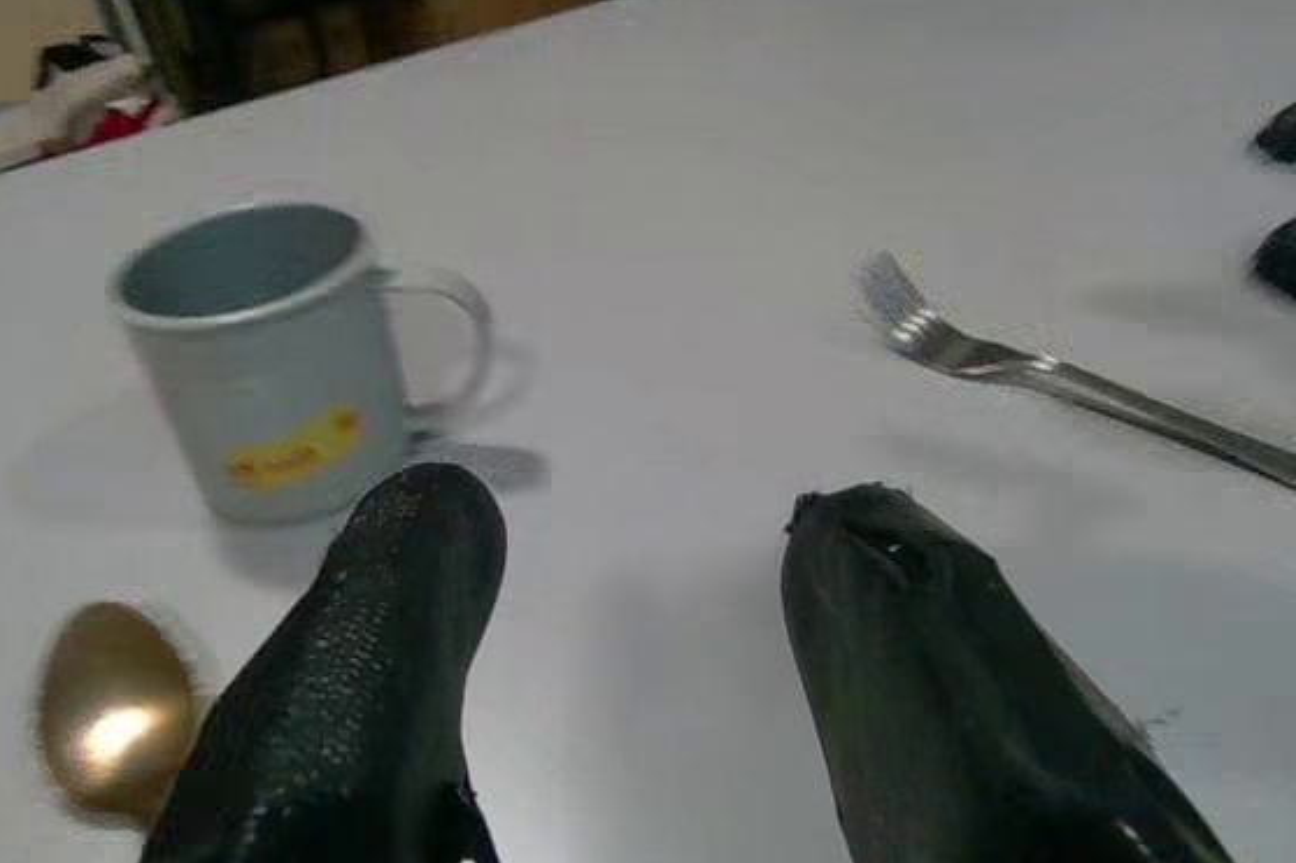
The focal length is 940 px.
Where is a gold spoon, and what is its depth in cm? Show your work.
Pixel: (108, 710)
Endpoints: (68, 803), (157, 624)
Size in the image = sqrt((157 - 68)^2 + (803 - 624)^2) = 200 px
Real size: about 4.7 cm
Depth = focal length * real size / size in the image = 940 * 4.7 / 200 = 22.1 cm
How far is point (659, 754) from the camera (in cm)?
22.1
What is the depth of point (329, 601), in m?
0.07
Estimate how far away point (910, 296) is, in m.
0.36
